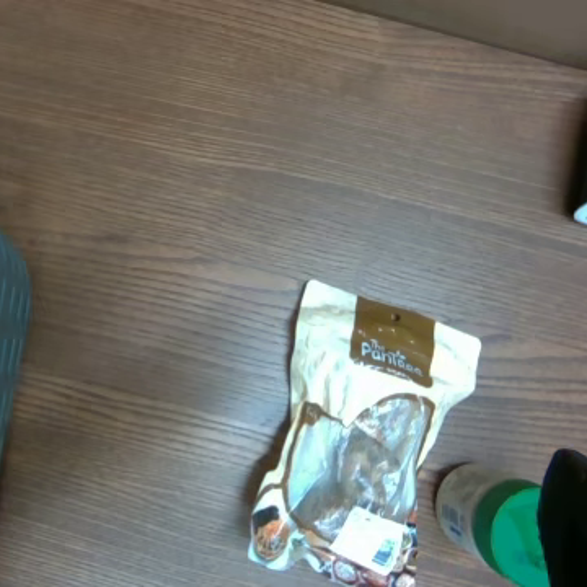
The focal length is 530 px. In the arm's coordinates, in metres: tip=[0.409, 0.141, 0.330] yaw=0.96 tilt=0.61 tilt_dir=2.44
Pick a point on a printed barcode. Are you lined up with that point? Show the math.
Printed barcode: pixel (382, 555)
Spot straight below the gripper: (196, 398)
Error right in the image ≈ 0.138 m
Error up in the image ≈ -0.112 m
Image right, in the arm's axes = (cos(yaw), sin(yaw)) = (cos(0.96), sin(0.96)) = (0.574, 0.819)
Image up, in the arm's axes = (-sin(yaw), cos(yaw)) = (-0.819, 0.574)
Move = error right × image right + error up × image up = 0.138 × (0.574, 0.819) + (-0.112) × (-0.819, 0.574) = (0.171, 0.049) m
Goal = tip + move = (0.409, 0.141) + (0.171, 0.049) = (0.580, 0.190) m
Distance to move = √(0.171² + 0.049²) = 0.178 m
Lined up (within 0.02 m)? 0.178 ≥ 0.02, so no
